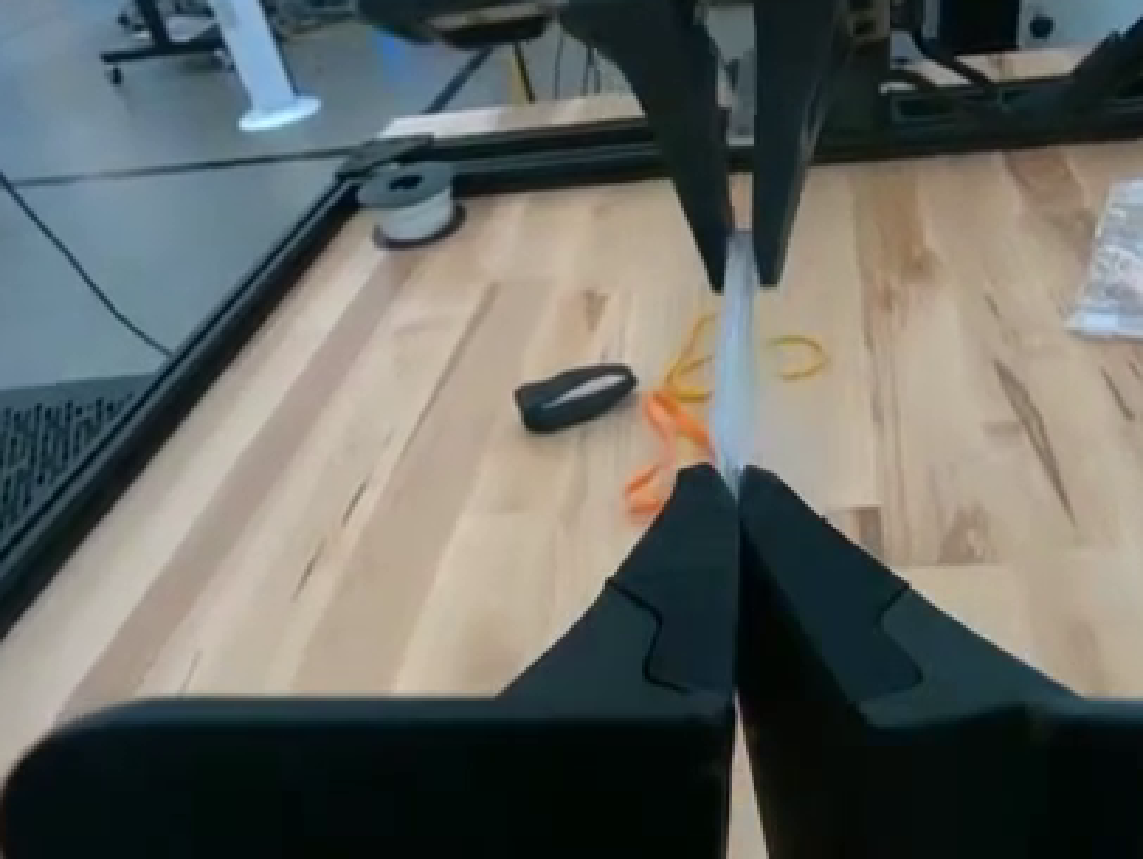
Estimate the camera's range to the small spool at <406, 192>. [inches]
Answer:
Approximately 24.6 in
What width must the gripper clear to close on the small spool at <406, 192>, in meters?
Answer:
Approximately 0.052 m
